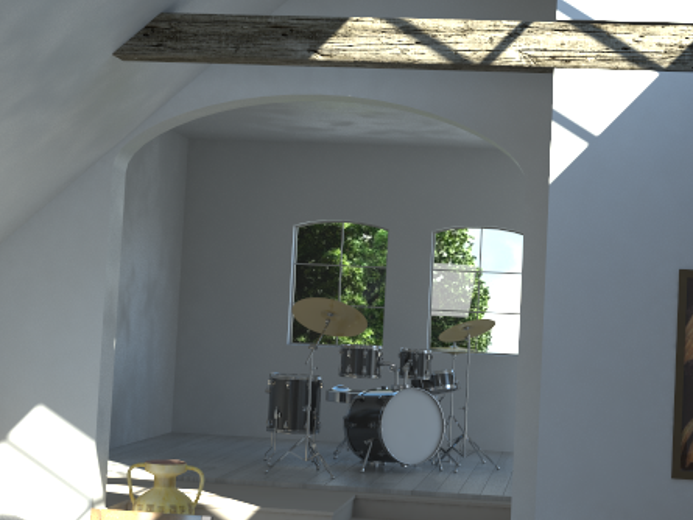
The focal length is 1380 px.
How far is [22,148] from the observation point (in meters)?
7.70

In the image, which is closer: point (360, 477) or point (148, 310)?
point (360, 477)

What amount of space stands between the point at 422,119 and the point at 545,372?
16.5 feet

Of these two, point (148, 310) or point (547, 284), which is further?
point (148, 310)

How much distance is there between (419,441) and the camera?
11.2m

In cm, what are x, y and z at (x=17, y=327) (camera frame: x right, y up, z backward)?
(-204, -42, -875)

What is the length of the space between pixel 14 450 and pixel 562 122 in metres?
4.06

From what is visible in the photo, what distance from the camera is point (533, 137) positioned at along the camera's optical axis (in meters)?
8.29

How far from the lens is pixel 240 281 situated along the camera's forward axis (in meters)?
13.8

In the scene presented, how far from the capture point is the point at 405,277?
1357 cm

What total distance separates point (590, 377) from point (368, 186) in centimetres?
695

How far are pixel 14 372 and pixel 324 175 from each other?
5.55 meters

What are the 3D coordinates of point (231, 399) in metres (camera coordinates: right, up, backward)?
(-1.14, -1.38, -13.80)

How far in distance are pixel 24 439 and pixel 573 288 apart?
374cm

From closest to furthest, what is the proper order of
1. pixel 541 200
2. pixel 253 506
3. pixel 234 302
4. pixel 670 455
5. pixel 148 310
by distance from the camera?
1. pixel 670 455
2. pixel 541 200
3. pixel 253 506
4. pixel 148 310
5. pixel 234 302

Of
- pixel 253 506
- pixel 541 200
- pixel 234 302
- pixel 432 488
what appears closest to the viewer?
pixel 541 200

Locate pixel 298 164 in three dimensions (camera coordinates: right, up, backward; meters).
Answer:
(-0.48, 0.96, -13.79)

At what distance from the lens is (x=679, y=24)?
22.9ft

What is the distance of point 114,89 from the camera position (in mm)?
7881

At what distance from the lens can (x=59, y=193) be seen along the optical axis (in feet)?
28.7

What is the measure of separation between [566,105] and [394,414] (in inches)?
184

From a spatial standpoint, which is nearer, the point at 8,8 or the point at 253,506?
the point at 8,8

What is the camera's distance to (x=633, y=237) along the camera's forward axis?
6.92 metres
